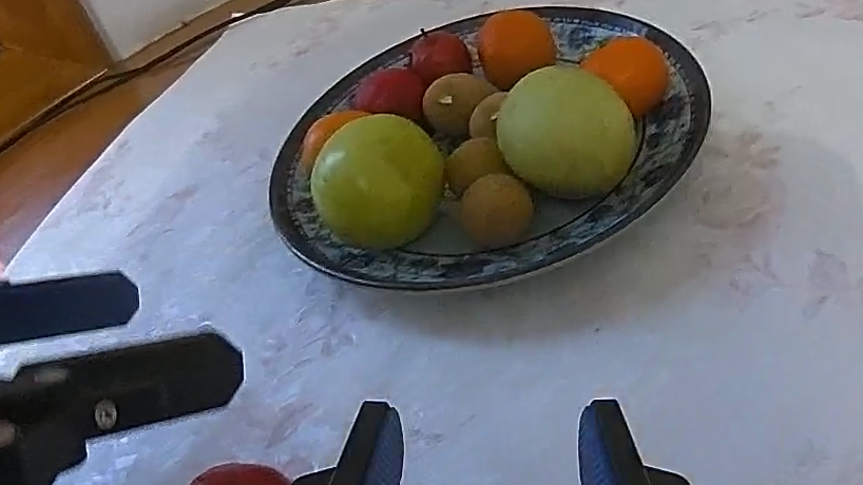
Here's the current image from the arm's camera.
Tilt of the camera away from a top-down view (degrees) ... 49
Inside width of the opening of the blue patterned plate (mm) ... 162
